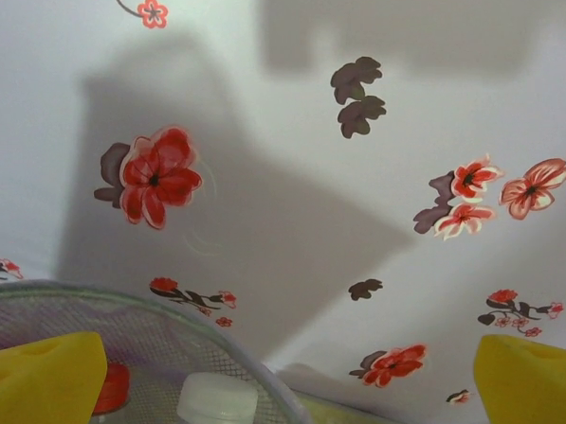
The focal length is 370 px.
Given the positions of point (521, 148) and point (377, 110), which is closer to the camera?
point (377, 110)

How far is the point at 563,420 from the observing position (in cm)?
6.6

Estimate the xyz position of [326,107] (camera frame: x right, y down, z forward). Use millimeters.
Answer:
(36, -87, 308)

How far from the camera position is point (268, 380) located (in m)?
0.214

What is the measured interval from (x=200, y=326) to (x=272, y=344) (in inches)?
12.22

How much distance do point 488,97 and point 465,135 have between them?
0.036 m

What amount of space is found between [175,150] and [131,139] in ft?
0.126

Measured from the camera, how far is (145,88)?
297mm

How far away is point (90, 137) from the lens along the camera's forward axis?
322 millimetres

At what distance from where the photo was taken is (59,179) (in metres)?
0.347

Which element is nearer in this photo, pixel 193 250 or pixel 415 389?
pixel 193 250

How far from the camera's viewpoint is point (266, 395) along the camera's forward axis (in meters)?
0.215

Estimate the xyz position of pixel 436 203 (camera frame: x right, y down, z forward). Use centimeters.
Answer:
(15.2, -0.9, 36.7)

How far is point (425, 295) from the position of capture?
17.66 inches

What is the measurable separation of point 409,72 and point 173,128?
19.8 cm

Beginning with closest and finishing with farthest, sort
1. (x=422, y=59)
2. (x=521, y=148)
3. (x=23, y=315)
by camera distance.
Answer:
(x=23, y=315)
(x=422, y=59)
(x=521, y=148)

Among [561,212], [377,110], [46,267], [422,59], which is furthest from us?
[46,267]

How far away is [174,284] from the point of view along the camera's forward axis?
17.02 inches

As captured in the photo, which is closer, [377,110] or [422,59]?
[422,59]

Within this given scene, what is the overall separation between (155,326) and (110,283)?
0.820ft

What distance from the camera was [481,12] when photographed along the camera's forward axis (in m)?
0.266

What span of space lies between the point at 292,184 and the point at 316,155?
36mm

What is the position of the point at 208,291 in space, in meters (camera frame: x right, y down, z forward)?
(-0.089, 0.095, 0.440)
